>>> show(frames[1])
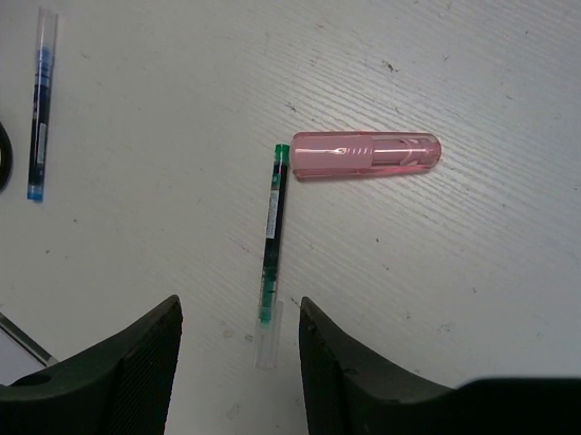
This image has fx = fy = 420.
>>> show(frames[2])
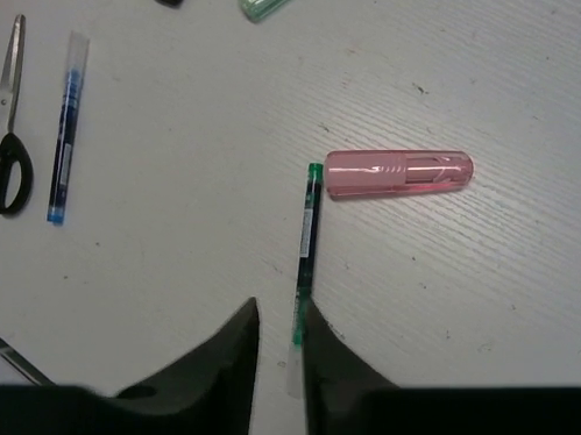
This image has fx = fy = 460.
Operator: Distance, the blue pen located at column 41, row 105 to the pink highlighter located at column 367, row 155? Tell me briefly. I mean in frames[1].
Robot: Straight line: 0.243 meters.
